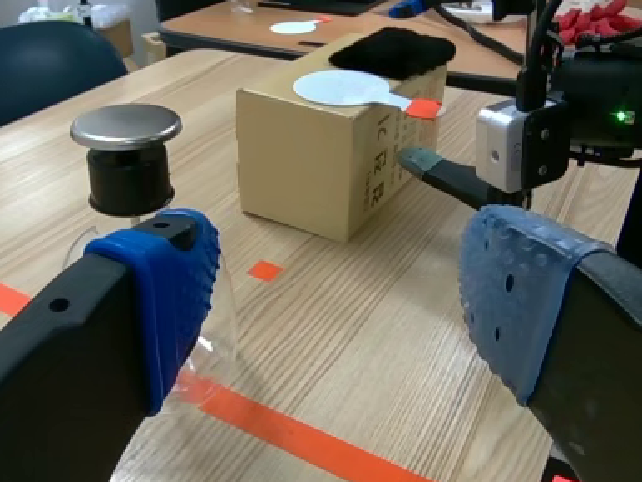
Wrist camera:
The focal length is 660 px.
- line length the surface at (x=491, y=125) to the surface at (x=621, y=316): 28.1 cm
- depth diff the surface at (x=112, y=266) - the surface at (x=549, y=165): -26.7 cm
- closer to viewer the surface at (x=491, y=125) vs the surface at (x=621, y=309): the surface at (x=621, y=309)
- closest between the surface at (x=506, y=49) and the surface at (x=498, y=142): the surface at (x=498, y=142)
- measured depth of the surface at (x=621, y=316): 9.5 cm
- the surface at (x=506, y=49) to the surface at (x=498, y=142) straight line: 55.0 cm
